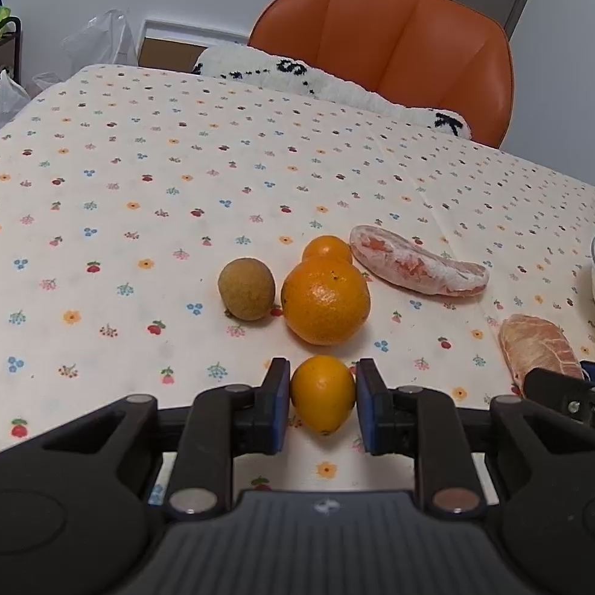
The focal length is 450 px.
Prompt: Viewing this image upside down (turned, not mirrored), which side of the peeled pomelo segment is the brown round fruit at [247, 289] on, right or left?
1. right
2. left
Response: 1. right

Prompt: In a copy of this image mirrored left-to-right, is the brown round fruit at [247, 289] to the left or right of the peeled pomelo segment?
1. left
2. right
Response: 2. right

